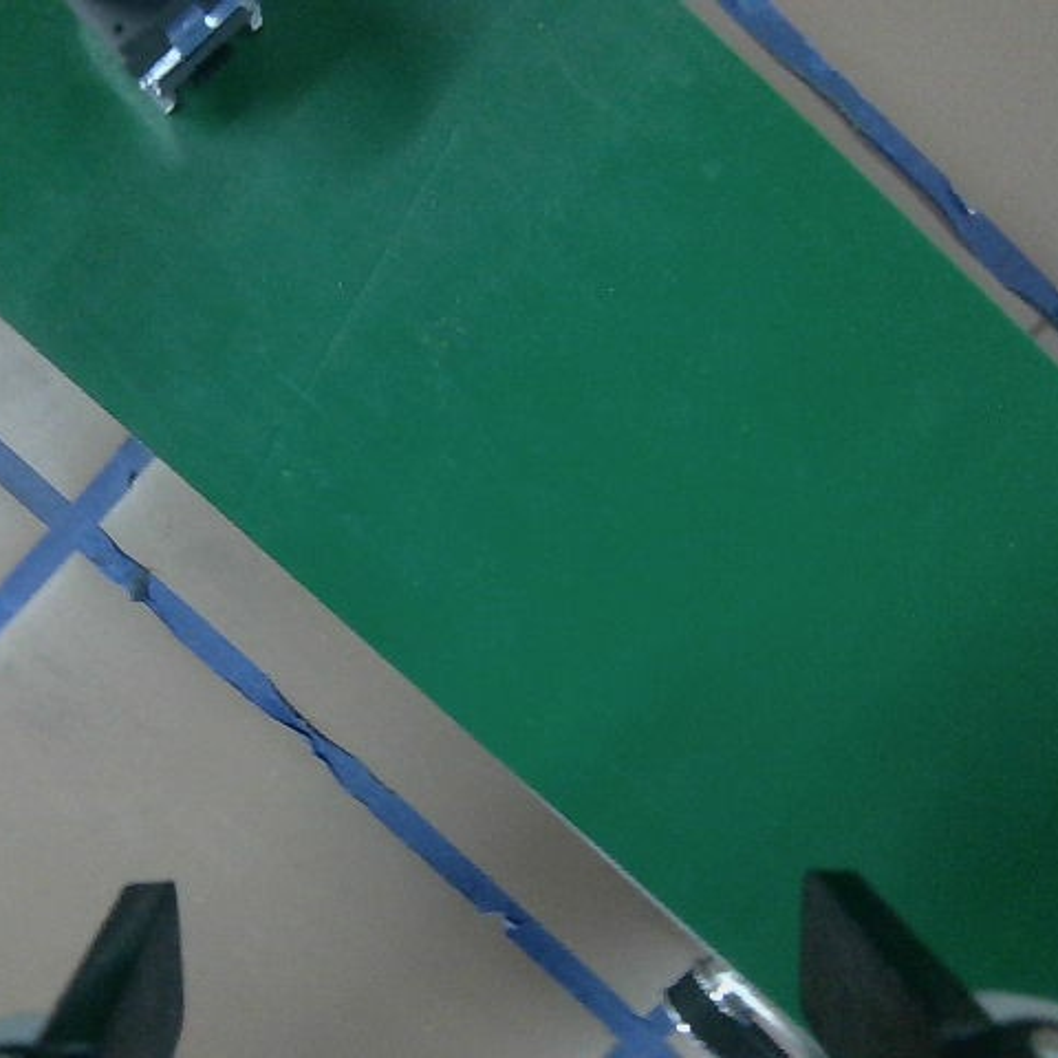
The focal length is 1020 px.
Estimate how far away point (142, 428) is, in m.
0.229
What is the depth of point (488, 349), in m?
0.226
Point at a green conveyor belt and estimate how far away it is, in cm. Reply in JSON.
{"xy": [499, 303], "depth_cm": 22.5}
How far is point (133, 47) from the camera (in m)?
0.216
